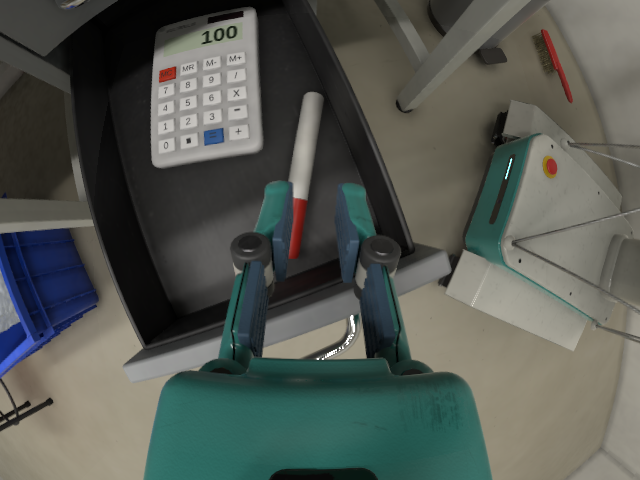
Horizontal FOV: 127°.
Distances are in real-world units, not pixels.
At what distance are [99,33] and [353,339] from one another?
1.355 feet

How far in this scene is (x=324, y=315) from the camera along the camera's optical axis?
0.521ft

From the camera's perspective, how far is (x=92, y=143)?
180 mm

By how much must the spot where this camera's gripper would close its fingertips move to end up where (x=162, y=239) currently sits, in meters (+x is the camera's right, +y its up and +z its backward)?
(-0.137, -0.009, -0.095)

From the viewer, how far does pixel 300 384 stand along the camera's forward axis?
5.3cm

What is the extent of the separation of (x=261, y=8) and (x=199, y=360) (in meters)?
0.308

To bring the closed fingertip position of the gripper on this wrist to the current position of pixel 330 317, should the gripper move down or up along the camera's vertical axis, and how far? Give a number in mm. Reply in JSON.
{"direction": "down", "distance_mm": 53}

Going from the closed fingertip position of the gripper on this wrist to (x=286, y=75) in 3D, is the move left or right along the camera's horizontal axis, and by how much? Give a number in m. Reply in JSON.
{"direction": "left", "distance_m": 0.027}

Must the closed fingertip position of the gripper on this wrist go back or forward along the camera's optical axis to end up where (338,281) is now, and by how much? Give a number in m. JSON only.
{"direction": "forward", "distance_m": 0.042}

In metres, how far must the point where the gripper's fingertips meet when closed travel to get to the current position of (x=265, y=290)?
0.046

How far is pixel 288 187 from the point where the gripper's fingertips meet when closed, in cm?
2.0

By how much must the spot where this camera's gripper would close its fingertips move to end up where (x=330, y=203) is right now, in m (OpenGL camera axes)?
(0.011, 0.020, -0.099)

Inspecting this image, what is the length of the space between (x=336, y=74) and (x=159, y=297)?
22.8 centimetres

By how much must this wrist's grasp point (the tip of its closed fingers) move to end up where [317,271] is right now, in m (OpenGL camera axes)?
(0.001, -0.034, -0.087)

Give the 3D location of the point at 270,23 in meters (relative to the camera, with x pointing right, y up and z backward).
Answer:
(-0.047, 0.206, -0.218)

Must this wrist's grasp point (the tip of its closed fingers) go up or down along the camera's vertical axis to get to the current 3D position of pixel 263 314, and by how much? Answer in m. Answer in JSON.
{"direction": "down", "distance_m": 0.036}

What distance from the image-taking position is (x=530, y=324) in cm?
54.0

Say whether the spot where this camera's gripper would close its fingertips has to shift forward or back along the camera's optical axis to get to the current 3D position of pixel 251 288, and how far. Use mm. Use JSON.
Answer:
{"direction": "back", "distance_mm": 48}

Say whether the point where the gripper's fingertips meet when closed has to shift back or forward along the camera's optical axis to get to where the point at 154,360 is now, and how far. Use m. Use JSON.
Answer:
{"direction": "forward", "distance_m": 0.021}

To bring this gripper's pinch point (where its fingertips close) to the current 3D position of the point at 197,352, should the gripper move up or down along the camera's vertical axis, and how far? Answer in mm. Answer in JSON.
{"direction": "down", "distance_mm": 79}
